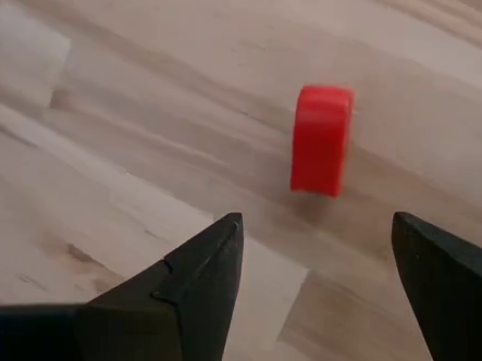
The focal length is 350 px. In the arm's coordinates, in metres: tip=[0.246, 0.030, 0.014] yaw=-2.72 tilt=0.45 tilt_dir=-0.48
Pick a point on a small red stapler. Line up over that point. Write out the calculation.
Small red stapler: pixel (321, 138)
Spot straight below the gripper: (339, 211)
Gap right in the image: about -0.003 m
Gap up in the image: about 0.028 m
Image right, in the arm's axes = (cos(yaw), sin(yaw)) = (cos(-2.72), sin(-2.72)) = (-0.912, -0.409)
Image up, in the arm's axes = (-sin(yaw), cos(yaw)) = (0.409, -0.912)
Move = gap right * image right + gap up * image up = -0.003 * (-0.912, -0.409) + 0.028 * (0.409, -0.912) = (0.014, -0.024) m
New position = tip + move = (0.246, 0.030) + (0.014, -0.024) = (0.260, 0.006) m
Length of the move = sqrt(0.014^2 + (-0.024)^2) = 0.028 m
Already lined up (within 0.02 m)? 0.028 >= 0.02, so no
